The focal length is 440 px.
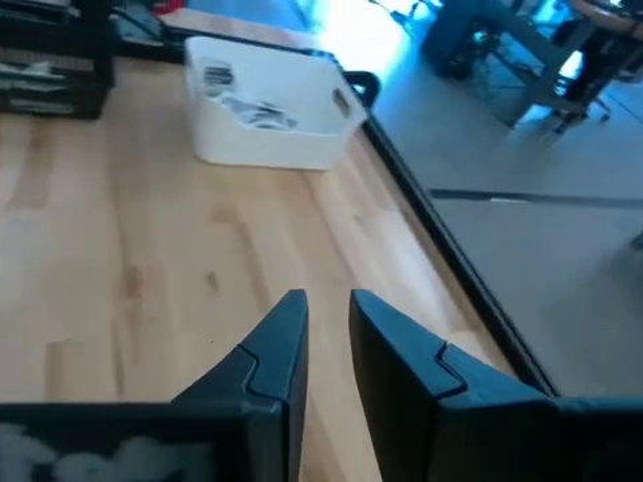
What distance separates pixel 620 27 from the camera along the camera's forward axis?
2662 mm

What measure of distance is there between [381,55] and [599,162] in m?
1.793

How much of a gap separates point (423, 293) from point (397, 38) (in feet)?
11.947

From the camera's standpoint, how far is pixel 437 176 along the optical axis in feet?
7.754

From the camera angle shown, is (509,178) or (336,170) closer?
(336,170)

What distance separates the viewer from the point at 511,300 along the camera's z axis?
190.8 cm

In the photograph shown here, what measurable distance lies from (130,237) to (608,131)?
14.465 ft

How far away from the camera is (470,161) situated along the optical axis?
2.611m

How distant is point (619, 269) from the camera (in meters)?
2.395

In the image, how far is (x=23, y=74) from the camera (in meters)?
0.386

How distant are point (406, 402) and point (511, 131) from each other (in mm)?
3430

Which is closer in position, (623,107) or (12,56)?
(12,56)

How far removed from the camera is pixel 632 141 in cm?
383.5

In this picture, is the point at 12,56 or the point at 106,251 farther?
the point at 12,56

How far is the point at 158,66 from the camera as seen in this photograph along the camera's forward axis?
56.7cm

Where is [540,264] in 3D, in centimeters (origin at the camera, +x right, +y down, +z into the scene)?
(105.6, 11.3, 216.7)

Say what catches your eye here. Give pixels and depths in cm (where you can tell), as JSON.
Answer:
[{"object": "black tray", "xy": [23, 70]}, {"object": "white tray", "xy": [265, 99], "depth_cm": 58.2}]

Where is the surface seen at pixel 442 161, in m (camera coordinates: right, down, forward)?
(0.674, -0.446, 2.484)
